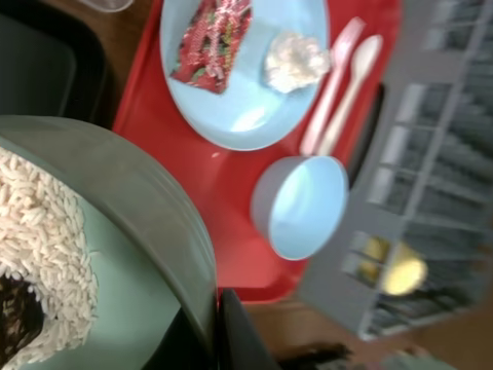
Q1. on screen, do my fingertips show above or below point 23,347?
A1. Above.

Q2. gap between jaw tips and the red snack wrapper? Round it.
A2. Approximately 24 cm.

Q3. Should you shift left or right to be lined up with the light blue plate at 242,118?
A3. Right.

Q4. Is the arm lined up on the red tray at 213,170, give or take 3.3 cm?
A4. No.

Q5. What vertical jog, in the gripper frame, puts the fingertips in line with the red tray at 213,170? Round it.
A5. Down by 6 cm.

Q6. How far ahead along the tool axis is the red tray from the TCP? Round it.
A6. Approximately 23 cm.

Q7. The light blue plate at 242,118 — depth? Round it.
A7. Approximately 32 cm.

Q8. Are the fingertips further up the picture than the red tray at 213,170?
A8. No.

